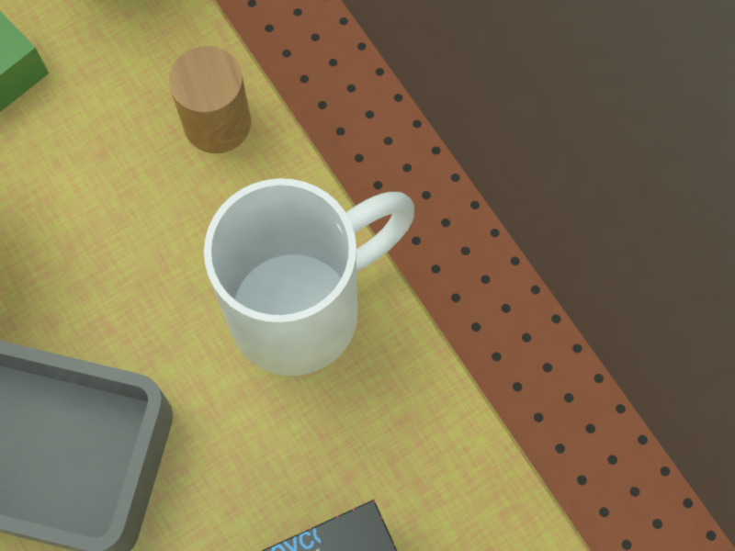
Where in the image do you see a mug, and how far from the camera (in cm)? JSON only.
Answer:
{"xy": [295, 269], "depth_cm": 62.6}

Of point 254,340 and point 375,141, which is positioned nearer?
point 254,340

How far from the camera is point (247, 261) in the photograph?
609mm

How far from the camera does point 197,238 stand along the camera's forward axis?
63.5 centimetres

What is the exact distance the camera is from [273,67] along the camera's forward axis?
55.97 inches

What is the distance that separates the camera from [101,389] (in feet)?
1.986

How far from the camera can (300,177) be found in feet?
2.118

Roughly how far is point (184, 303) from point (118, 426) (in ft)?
0.228

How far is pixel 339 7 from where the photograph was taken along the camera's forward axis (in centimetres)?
144.6

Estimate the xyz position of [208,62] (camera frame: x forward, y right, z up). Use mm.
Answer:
(610, -78, 105)

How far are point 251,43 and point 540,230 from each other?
41.9cm

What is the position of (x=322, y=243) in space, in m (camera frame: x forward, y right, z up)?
(0.599, -0.022, 0.015)

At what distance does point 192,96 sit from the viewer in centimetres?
60.4

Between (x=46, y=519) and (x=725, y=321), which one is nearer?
(x=46, y=519)

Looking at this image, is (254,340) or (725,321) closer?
(254,340)

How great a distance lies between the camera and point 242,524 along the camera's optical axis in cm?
59.0

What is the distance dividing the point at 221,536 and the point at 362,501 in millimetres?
69

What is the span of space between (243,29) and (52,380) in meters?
0.894
